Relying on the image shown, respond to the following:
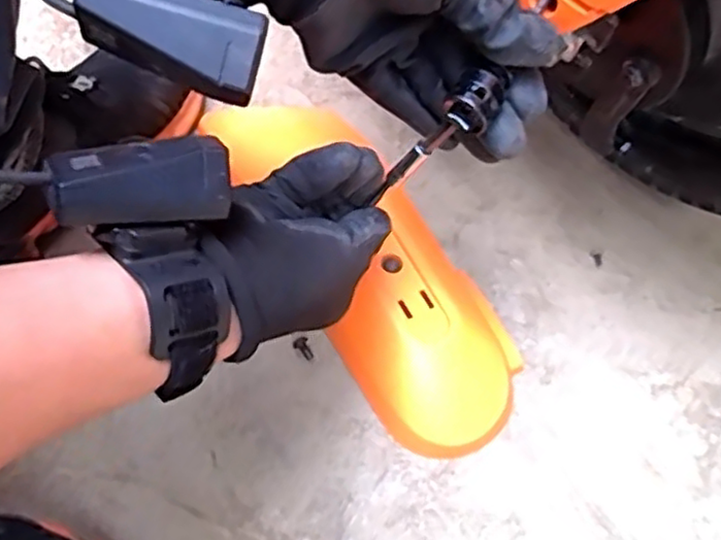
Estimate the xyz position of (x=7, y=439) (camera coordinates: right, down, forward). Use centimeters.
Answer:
(-11.9, 5.7, 23.3)

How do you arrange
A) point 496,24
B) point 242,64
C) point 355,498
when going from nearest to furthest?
point 242,64
point 496,24
point 355,498

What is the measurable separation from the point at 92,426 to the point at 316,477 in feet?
0.51

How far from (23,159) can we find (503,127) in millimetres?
301

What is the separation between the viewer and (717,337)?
0.49m

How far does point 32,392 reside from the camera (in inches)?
9.14

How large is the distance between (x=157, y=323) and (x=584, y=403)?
1.018 feet

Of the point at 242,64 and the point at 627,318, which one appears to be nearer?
the point at 242,64

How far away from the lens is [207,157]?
0.934 ft

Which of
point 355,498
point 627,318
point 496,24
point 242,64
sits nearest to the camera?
point 242,64

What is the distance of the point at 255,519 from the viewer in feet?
1.43

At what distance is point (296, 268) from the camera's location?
315 mm

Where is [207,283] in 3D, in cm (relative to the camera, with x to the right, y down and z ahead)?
(-6.2, 0.6, 28.2)

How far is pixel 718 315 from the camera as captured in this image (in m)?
0.49

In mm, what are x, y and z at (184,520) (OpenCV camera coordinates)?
(-111, 158, 438)

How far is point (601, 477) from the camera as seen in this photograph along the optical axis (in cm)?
44.6

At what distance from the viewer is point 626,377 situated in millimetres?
475

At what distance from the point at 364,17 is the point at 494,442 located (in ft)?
0.93

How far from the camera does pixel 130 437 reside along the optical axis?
461mm

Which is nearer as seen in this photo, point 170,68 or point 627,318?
point 170,68

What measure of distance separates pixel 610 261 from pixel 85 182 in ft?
1.26

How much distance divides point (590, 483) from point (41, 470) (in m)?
0.35

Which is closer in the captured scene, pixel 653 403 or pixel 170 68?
pixel 170 68
